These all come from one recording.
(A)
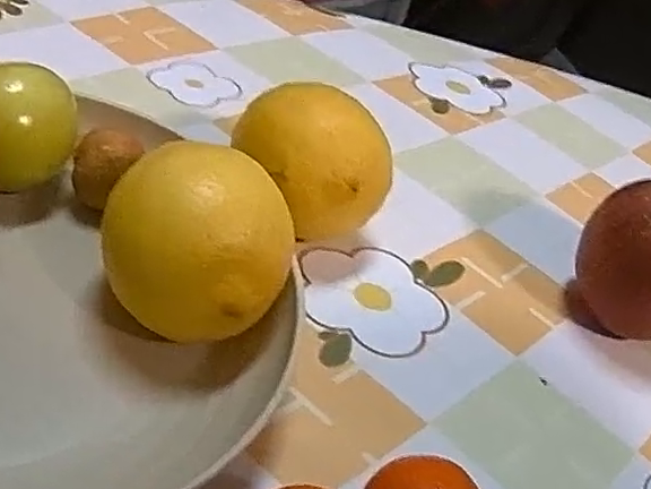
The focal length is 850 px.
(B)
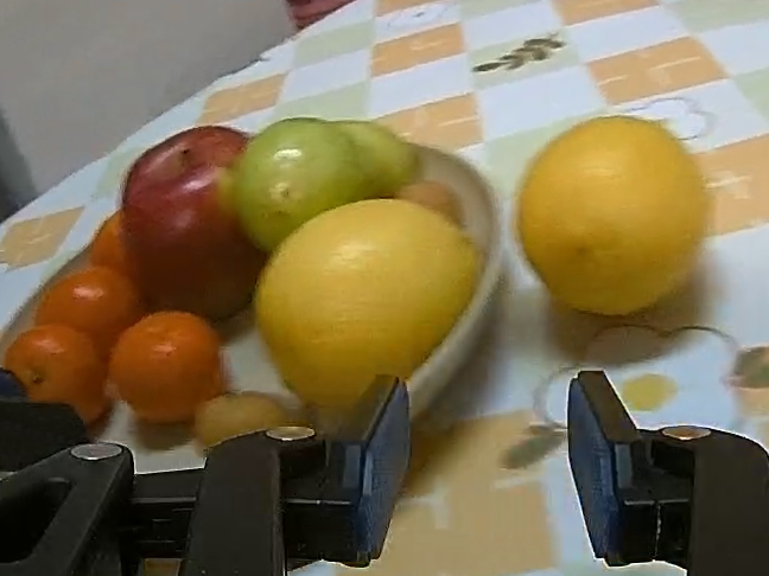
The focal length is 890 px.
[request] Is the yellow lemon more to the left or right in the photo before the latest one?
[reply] Left.
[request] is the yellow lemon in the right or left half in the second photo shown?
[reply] Right.
